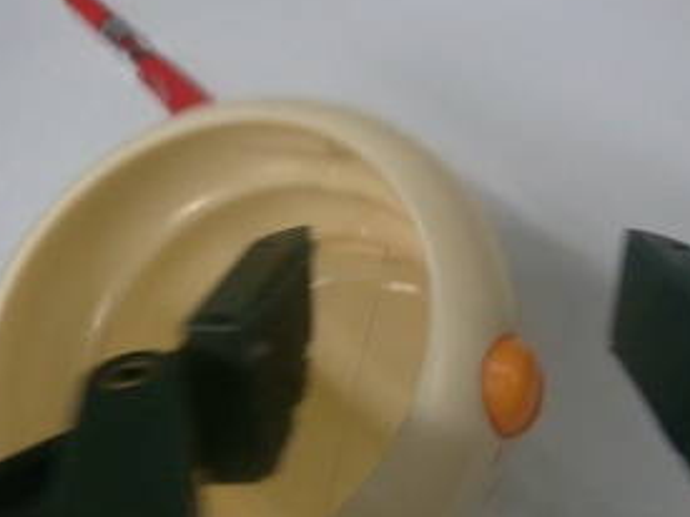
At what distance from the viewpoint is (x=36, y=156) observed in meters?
0.262

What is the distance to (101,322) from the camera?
0.120m

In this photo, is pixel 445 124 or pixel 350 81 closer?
pixel 445 124

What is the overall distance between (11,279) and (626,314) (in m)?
0.113

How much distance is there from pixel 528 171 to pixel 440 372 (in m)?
0.135

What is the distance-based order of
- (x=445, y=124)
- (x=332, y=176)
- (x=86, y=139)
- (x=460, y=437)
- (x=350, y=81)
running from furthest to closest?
(x=86, y=139) → (x=350, y=81) → (x=445, y=124) → (x=332, y=176) → (x=460, y=437)

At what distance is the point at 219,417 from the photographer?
0.072m

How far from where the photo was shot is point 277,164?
11.9 cm

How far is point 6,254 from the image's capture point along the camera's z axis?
0.244 meters

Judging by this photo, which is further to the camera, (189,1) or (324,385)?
(189,1)

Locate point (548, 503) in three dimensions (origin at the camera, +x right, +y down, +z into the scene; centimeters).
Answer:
(5.9, 7.1, 15.4)

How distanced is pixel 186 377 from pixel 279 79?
19.7 centimetres

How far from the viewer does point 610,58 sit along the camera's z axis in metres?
0.203

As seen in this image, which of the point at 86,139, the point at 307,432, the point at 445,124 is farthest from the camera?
the point at 86,139

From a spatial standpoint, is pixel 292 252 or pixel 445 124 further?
pixel 445 124

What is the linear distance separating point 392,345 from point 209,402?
114mm

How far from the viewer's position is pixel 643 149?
0.185 m

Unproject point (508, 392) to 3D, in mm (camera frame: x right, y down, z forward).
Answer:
(25, 21, 82)

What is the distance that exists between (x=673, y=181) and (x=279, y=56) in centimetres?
17.2

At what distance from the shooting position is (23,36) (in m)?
0.298

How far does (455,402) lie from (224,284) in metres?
0.038

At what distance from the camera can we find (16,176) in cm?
26.0

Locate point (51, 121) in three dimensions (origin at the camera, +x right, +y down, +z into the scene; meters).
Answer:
(-0.135, -0.064, 0.268)
